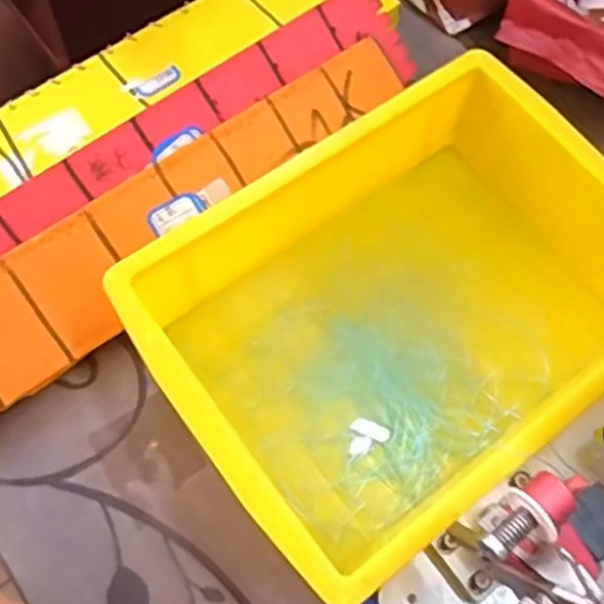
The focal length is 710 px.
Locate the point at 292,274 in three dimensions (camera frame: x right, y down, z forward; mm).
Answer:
(-5, -16, 407)

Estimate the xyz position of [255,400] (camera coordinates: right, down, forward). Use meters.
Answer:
(-0.025, 0.053, 0.379)

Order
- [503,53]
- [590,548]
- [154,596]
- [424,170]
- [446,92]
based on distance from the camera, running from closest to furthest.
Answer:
[590,548] → [154,596] → [446,92] → [424,170] → [503,53]

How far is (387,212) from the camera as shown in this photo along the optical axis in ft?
1.411

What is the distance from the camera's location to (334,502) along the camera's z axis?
356 mm

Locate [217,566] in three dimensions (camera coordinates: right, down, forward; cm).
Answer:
(-4.1, 13.0, 35.2)

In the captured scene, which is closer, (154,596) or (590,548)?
(590,548)

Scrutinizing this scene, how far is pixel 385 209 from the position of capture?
16.93 inches

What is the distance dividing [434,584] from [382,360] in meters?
0.115

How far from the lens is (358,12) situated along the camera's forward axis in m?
0.447

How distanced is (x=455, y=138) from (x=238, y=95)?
5.26 inches

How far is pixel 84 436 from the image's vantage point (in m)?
0.371

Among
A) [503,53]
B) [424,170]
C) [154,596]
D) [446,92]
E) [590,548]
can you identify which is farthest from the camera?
[503,53]

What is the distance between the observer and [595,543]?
9.31 inches

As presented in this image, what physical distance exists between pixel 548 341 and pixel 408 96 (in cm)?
15.8

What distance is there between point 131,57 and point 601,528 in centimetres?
37.1

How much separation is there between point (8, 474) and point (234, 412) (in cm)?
11.9

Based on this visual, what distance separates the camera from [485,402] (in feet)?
1.233

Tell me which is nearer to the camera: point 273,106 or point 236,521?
point 236,521

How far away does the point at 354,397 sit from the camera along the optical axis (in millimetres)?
378

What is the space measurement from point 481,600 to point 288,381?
0.142 m

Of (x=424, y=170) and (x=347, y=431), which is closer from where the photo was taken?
(x=347, y=431)

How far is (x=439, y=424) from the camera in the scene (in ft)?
1.217
